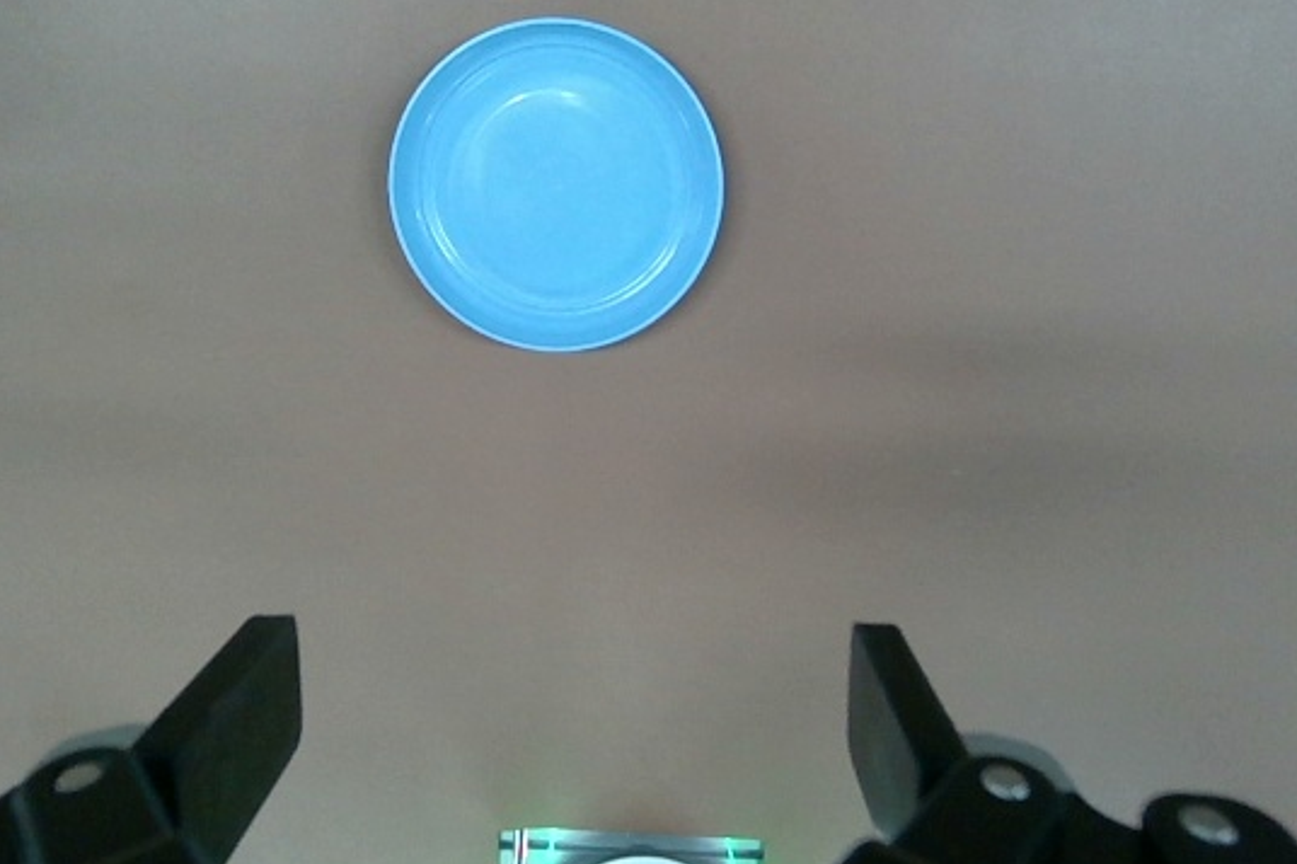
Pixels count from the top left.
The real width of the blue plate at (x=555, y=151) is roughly 19.9 cm.
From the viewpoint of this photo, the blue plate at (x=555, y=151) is 57.3 cm away.
